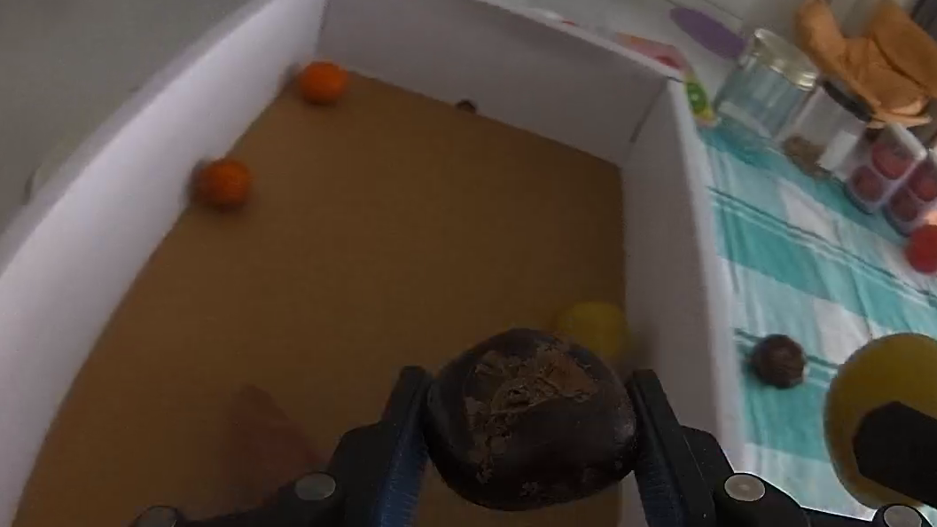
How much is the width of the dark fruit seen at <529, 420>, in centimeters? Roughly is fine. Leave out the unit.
4
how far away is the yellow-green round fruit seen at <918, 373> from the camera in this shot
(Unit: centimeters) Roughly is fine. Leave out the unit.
11
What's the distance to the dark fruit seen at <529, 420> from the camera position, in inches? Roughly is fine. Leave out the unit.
4
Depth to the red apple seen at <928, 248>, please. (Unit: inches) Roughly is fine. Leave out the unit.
22
